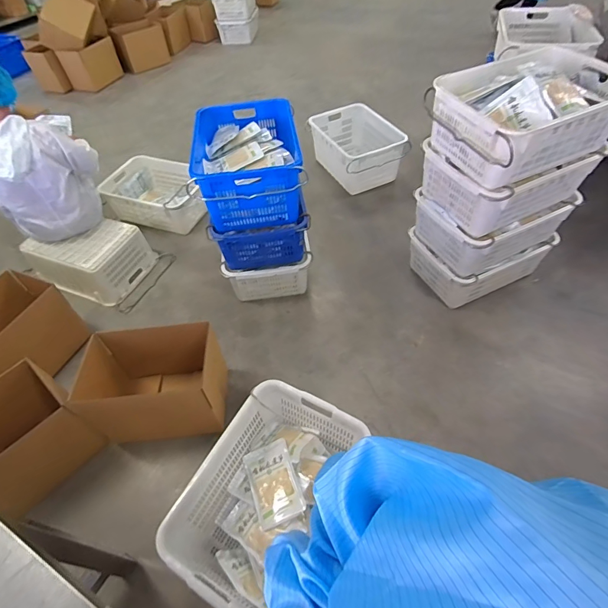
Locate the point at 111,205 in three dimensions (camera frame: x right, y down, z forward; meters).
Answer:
(-1.243, -0.638, 2.459)

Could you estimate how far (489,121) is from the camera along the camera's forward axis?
1197 mm

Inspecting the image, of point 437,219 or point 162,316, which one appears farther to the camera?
point 162,316

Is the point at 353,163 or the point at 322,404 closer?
the point at 322,404

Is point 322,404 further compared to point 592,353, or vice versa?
point 592,353

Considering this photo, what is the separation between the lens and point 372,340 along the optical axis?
1824mm

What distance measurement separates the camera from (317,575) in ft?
1.12

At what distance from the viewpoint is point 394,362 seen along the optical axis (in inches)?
68.73

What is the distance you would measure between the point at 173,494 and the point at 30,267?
1644 mm

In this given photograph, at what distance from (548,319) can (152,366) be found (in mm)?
1802

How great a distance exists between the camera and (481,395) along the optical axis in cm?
165.6

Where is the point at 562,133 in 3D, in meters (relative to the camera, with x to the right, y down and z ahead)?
(0.870, -0.575, 1.284)

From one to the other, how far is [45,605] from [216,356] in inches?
38.32

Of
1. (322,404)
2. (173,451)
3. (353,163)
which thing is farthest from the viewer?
(353,163)

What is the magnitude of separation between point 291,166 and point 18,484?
1541 mm

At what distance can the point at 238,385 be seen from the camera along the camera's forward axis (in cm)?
169.9

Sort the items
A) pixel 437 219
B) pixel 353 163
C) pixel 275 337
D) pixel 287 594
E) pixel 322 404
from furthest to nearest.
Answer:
pixel 353 163 → pixel 275 337 → pixel 437 219 → pixel 322 404 → pixel 287 594

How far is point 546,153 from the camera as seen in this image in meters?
1.35

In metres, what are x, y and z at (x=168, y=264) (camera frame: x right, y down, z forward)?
(-0.804, -0.236, 2.263)

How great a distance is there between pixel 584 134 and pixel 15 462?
2347mm

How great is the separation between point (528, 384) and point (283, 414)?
40.84 inches

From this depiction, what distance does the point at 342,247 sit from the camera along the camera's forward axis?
7.308 feet

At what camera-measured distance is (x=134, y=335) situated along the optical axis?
159.3 centimetres
